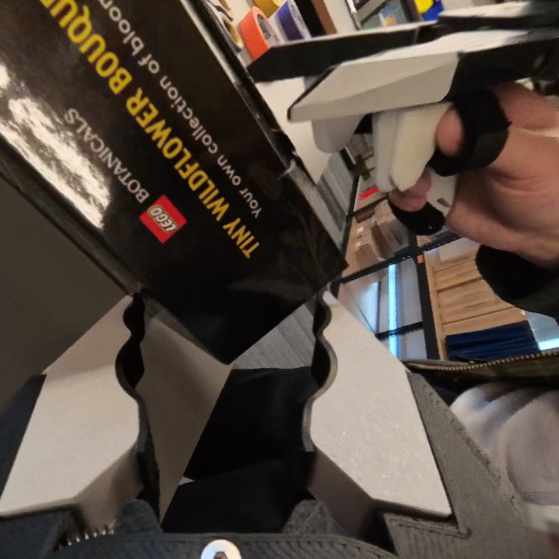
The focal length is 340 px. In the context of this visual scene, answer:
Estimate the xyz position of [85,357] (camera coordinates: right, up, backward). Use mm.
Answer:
(-55, -22, -87)

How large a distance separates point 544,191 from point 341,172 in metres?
4.240

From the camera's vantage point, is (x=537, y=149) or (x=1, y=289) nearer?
(x=1, y=289)

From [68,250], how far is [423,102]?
0.183 m

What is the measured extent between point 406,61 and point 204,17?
3.52 inches

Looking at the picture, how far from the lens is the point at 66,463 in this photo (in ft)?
0.190

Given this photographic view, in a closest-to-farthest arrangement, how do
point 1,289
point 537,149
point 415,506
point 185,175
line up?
1. point 415,506
2. point 185,175
3. point 1,289
4. point 537,149

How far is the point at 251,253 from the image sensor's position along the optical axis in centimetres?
10.5

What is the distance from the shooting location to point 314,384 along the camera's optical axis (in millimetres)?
427

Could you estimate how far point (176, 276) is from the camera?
100 millimetres

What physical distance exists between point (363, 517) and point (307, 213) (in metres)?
0.080

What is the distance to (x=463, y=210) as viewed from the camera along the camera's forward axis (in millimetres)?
240

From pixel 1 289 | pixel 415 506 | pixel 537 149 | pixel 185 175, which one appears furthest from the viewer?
pixel 537 149

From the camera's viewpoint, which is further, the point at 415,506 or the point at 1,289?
the point at 1,289

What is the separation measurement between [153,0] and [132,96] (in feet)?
0.062

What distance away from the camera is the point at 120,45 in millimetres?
80

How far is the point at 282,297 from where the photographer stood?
4.49 inches

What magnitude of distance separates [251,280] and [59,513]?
0.251 ft

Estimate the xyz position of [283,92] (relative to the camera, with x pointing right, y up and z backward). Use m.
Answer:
(-0.004, 0.311, -0.644)

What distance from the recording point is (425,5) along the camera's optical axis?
12.470 feet

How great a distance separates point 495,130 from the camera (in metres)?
0.179

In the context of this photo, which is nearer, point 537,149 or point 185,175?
point 185,175

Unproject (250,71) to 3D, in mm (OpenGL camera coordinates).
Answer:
(-19, 108, -198)
